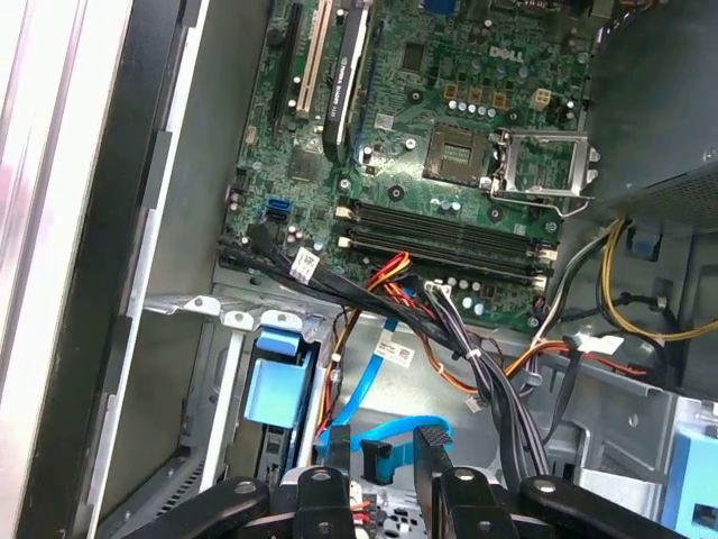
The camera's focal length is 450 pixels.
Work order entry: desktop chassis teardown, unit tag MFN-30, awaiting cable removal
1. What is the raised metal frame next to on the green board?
The raised metal frame is next to the square processor socket.
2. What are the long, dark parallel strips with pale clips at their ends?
They are memory slots.
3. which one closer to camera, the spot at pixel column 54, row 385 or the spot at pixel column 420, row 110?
spot at pixel column 54, row 385
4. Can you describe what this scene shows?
The photo looks into an open metal computer case with a green circuit board at the top and bundles of colored cables running across the middle. Light-blue plastic parts sit in the lower left and lower right. A black gripper reaches in from the bottom edge, near a blue cable.
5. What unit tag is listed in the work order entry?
The unit tag listed is MFN-30.
